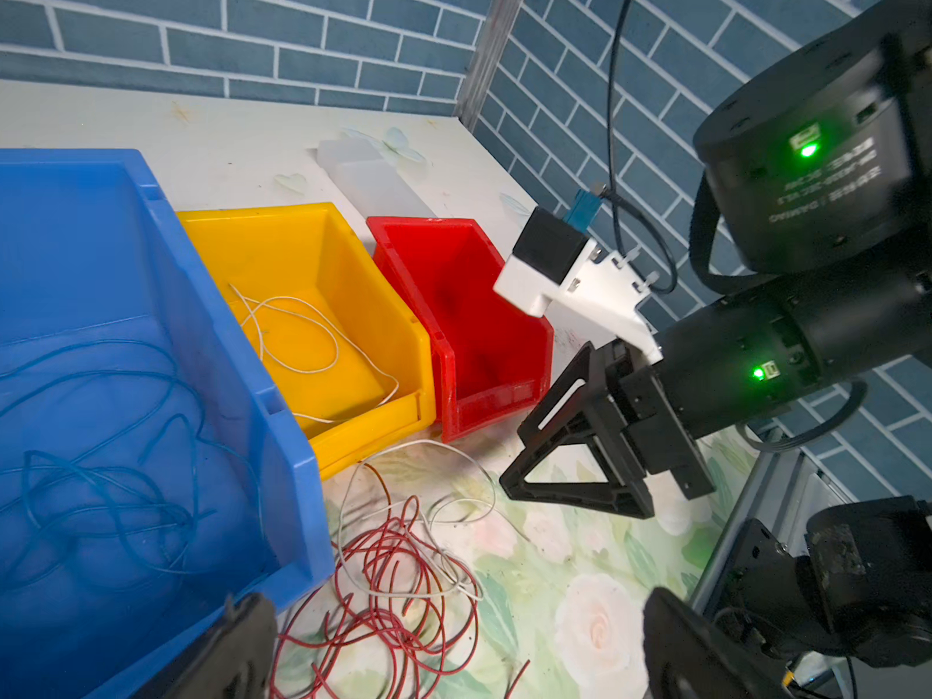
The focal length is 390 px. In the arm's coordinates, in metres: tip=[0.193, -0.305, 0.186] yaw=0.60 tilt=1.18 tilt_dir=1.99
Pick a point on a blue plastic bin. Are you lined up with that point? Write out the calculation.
Blue plastic bin: pixel (55, 260)
Where the gripper would land if lowered vertically: (331, 660)
Offset right in the picture ≈ -0.195 m
Offset up in the picture ≈ 0.166 m
Picture right, in the arm's axes = (cos(yaw), sin(yaw)) = (cos(0.60), sin(0.60)) = (0.825, 0.565)
Picture up, in the arm's axes = (-sin(yaw), cos(yaw)) = (-0.565, 0.825)
Move = offset right * picture right + offset up * picture up = -0.195 * (0.825, 0.565) + 0.166 * (-0.565, 0.825) = (-0.255, 0.027) m
Target = tip + move = (0.193, -0.305) + (-0.255, 0.027) = (-0.062, -0.278) m
Distance to move = sqrt((-0.255)^2 + 0.027^2) = 0.256 m
Lined up (within 0.02 m)? 0.256 >= 0.02, so no
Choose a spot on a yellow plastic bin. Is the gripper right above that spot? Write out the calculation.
Yellow plastic bin: pixel (284, 251)
Where the gripper would land if lowered vertically: (331, 660)
Offset right in the picture ≈ -0.091 m
Offset up in the picture ≈ 0.242 m
Picture right, in the arm's axes = (cos(yaw), sin(yaw)) = (cos(0.60), sin(0.60)) = (0.825, 0.565)
Picture up, in the arm's axes = (-sin(yaw), cos(yaw)) = (-0.565, 0.825)
Move = offset right * picture right + offset up * picture up = -0.091 * (0.825, 0.565) + 0.242 * (-0.565, 0.825) = (-0.212, 0.148) m
Target = tip + move = (0.193, -0.305) + (-0.212, 0.148) = (-0.019, -0.157) m
Distance to move = sqrt((-0.212)^2 + 0.148^2) = 0.259 m
Lined up (within 0.02 m)? 0.259 >= 0.02, so no
